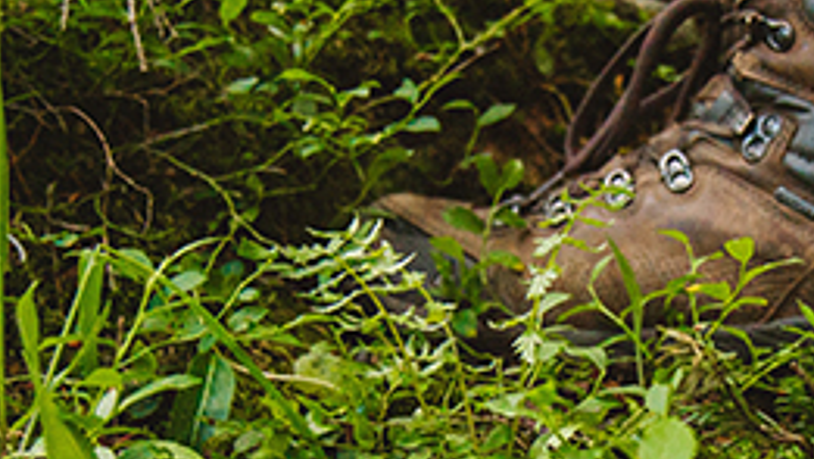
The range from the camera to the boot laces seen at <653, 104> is 0.650 metres.
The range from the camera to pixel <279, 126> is 0.647 metres.
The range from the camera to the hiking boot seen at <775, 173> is 0.598 metres.
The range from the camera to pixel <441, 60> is 0.681 metres.
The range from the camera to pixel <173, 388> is 0.508 metres.
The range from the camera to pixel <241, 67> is 0.648 metres.
